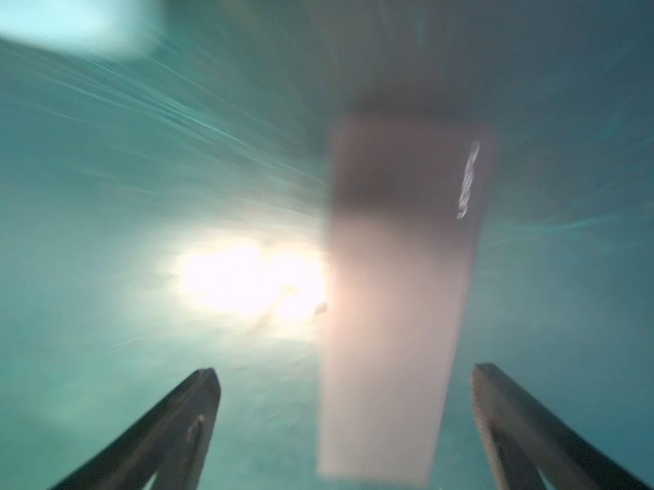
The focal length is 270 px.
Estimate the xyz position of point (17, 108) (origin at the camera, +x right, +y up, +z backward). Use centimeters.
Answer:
(-16.0, 6.6, -14.7)

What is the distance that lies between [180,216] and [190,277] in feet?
0.11

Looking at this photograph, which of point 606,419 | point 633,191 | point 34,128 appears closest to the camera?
point 633,191

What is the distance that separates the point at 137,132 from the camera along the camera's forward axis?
144 mm

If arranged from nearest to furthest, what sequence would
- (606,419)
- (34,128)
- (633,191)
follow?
1. (633,191)
2. (34,128)
3. (606,419)

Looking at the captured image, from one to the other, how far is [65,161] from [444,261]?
8.34 inches

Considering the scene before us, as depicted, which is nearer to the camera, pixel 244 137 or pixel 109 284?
pixel 244 137

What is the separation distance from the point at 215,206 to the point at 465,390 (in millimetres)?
184

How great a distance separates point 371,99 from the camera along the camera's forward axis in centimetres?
12.8

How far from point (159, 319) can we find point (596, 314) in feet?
0.85

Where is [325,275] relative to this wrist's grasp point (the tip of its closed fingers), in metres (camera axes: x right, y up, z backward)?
(-0.006, 0.032, -0.059)

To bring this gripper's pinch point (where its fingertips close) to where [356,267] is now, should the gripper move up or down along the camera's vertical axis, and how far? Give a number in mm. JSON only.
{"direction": "up", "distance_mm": 36}

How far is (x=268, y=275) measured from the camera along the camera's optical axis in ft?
0.52

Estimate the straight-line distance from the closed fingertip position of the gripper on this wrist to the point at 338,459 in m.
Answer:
0.14

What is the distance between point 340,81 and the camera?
12.7 centimetres

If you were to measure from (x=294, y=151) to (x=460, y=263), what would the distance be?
10.5cm

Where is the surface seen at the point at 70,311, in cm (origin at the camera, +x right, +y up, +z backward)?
(-16.3, -3.9, -18.5)

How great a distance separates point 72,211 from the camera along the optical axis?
0.16 m

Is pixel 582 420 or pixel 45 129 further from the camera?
pixel 582 420

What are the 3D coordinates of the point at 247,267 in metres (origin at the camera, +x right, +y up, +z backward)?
(-0.045, -0.011, -0.159)

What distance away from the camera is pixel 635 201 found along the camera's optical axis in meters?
0.13

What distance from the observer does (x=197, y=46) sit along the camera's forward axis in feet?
0.42

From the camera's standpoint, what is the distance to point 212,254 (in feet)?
0.52

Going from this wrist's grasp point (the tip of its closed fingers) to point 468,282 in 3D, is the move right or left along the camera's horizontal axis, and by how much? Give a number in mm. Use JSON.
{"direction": "right", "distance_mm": 74}

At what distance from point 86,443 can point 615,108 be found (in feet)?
1.28

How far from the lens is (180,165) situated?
0.15 m

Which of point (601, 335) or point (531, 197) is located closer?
point (531, 197)
